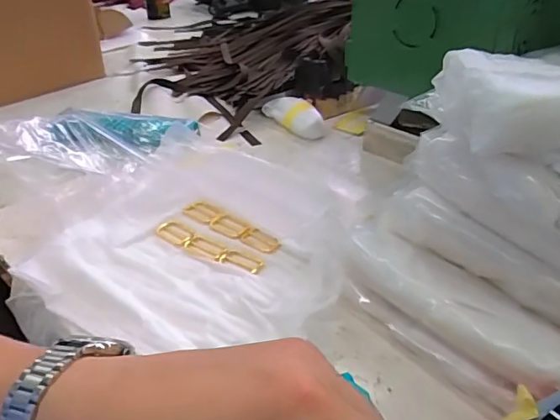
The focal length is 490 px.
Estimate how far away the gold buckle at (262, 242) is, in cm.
55.3
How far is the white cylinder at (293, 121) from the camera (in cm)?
79.6
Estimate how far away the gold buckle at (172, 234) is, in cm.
56.4
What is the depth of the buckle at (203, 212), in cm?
60.0
